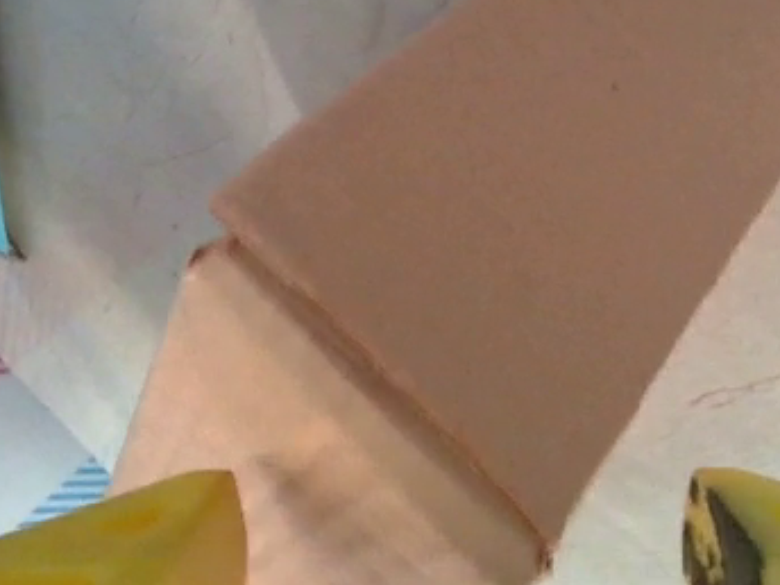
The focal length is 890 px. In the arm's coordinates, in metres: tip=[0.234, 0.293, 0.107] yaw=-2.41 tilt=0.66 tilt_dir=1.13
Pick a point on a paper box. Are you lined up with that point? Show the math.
Paper box: at (527, 223)
Spot straight below the gripper: (461, 515)
Gap right in the image ≈ -0.004 m
Gap up in the image ≈ 0.026 m
Image right, in the arm's axes = (cos(yaw), sin(yaw)) = (cos(-2.41), sin(-2.41)) = (-0.744, -0.668)
Image up, in the arm's axes = (-sin(yaw), cos(yaw)) = (0.668, -0.744)
Move = gap right × image right + gap up × image up = -0.004 × (-0.744, -0.668) + 0.026 × (0.668, -0.744) = (0.020, -0.017) m
New position = tip + move = (0.234, 0.293) + (0.020, -0.017) = (0.254, 0.276) m
Distance to move = √(0.020² + (-0.017)²) = 0.026 m
Lined up (within 0.02 m)? 0.026 ≥ 0.02, so no
